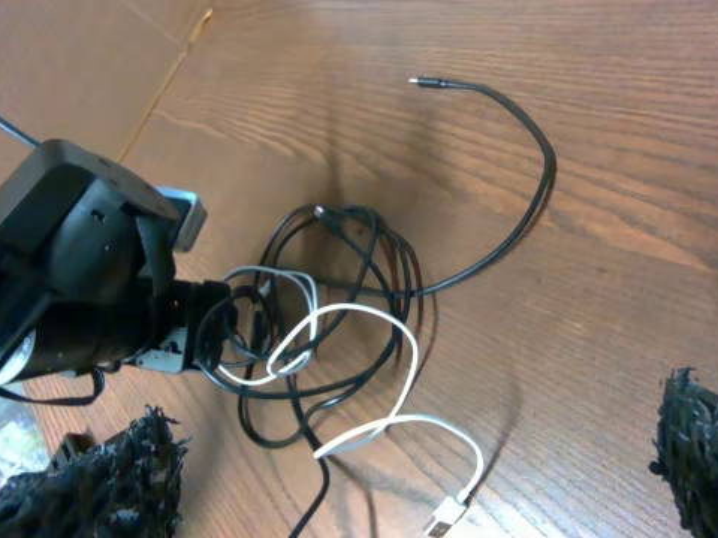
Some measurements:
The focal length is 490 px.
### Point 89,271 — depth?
It's 24.6 cm away.

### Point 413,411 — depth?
It's 32.0 cm away.

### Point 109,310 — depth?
It's 29.2 cm away.

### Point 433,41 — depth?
It's 44.9 cm away.

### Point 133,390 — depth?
It's 54.7 cm away.

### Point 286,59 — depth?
It's 61.5 cm away.

